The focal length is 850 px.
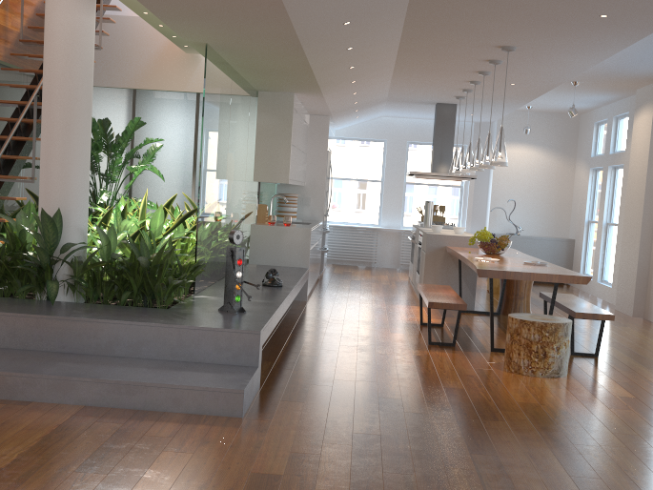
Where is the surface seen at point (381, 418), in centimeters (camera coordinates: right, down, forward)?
(31, 96, 465)

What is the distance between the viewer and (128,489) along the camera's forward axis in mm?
3322

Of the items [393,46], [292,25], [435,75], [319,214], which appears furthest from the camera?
[319,214]

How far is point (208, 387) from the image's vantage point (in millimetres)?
4471

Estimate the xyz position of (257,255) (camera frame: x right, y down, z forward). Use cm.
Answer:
(-76, 12, 938)

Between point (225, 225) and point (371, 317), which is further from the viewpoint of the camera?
point (371, 317)

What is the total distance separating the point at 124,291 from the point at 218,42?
1.97 meters

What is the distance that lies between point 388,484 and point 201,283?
347cm

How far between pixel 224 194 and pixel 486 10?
9.43ft

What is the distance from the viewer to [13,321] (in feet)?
16.8

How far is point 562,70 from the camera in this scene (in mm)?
8138

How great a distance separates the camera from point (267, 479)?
354 centimetres

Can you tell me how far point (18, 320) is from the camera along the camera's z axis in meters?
5.11

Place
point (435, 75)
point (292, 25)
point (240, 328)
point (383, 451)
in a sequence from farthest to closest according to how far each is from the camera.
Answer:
point (435, 75) > point (292, 25) > point (240, 328) > point (383, 451)

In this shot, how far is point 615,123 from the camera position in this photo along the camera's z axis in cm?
1174

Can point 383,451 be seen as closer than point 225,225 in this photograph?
Yes

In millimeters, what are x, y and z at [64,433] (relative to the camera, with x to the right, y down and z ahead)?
(-1250, 897, 3999)

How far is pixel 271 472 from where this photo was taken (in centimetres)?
363

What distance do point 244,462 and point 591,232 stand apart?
32.8 feet

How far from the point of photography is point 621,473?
12.9 ft

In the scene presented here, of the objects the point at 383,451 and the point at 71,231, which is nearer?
the point at 383,451

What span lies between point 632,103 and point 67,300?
26.2 ft

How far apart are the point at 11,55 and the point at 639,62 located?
6147 millimetres
